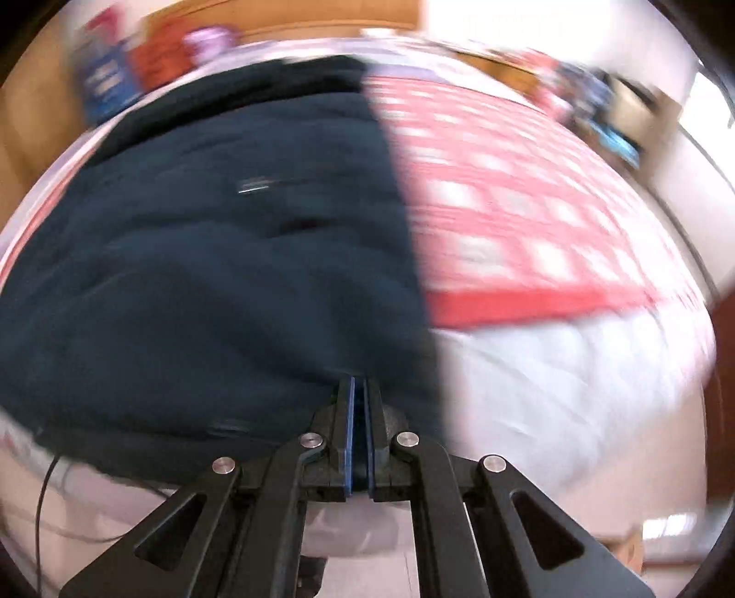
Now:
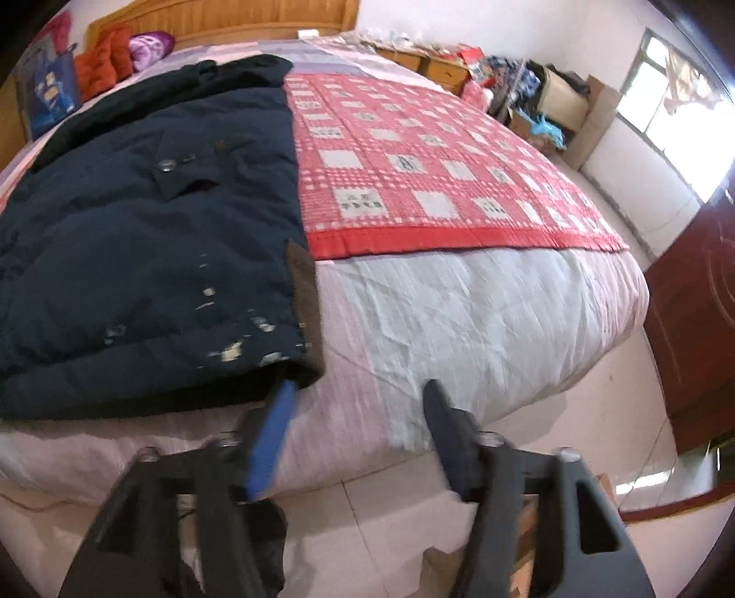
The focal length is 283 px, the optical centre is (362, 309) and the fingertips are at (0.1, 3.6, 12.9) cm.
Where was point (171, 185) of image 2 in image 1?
[270, 215]
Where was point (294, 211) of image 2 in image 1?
[411, 267]
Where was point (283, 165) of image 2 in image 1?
[388, 198]
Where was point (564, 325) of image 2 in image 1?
[651, 401]
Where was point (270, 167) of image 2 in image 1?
[376, 201]
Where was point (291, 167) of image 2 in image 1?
[396, 201]
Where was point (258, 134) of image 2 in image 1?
[354, 152]
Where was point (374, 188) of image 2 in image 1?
[485, 235]
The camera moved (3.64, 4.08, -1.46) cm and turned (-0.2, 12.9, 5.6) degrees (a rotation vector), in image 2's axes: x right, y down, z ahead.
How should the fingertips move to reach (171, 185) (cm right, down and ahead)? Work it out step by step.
In image 1: (270, 215)
Lens distortion: too large to triangulate
Depth by eye ~ 17.0 cm
Right of the camera ~ -15.1 cm
Down from the camera ~ -9.8 cm
From the fingertips = (right, down, depth) - fingertips = (-15.1, -9.8, 17.0) - (0.1, 3.6, 12.9) = (-15.2, -13.4, 4.1) cm
Would the fingertips close on that exact spot? no
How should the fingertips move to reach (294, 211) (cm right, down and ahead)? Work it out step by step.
In image 1: (411, 267)
Lens distortion: too large to triangulate
Depth by eye ~ 17.9 cm
Right of the camera ~ -4.6 cm
Down from the camera ~ -6.6 cm
From the fingertips = (right, down, depth) - fingertips = (-4.6, -6.6, 17.9) - (0.1, 3.6, 12.9) = (-4.7, -10.2, 5.0) cm
Would the fingertips close on that exact spot? no
